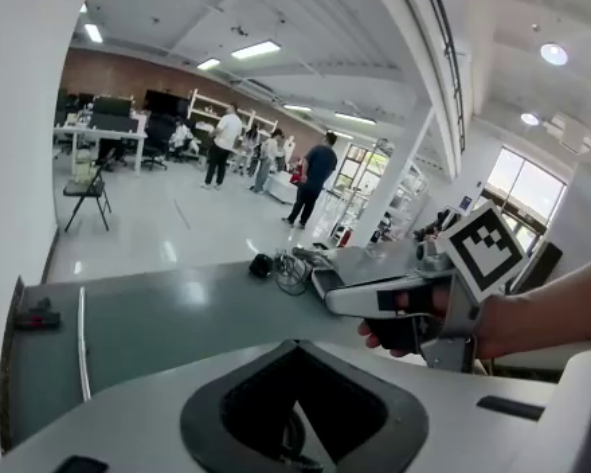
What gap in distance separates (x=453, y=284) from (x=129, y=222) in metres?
2.769

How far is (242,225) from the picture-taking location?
3032 millimetres

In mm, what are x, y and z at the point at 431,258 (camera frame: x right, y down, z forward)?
(134, 21, 177)

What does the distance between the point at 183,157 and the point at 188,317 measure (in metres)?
5.896

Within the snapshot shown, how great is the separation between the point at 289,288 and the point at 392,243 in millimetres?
3673

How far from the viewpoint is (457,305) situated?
14.1 cm

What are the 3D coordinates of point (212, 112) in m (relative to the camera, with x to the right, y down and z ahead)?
(-2.439, -3.703, 5.239)

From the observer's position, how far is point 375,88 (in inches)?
125.85

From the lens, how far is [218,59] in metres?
3.335

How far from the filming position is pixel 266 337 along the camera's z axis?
1102 millimetres

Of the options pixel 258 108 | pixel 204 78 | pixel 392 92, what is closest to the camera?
pixel 392 92

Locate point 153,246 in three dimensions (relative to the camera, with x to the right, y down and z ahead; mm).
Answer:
(-1447, 98, 1822)

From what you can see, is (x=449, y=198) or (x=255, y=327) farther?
(x=449, y=198)

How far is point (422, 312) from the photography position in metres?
0.164

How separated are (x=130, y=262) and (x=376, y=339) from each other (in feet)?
6.657

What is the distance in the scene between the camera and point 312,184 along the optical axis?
11.051ft

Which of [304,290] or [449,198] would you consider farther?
[449,198]

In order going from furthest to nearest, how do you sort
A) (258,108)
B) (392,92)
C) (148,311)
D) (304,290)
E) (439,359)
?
(258,108), (392,92), (304,290), (148,311), (439,359)

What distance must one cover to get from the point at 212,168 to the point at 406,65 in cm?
373.0

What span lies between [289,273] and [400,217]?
330.1cm

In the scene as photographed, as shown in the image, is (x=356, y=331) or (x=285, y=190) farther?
(x=285, y=190)

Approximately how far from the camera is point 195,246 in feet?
6.900

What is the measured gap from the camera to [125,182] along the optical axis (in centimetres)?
280.9
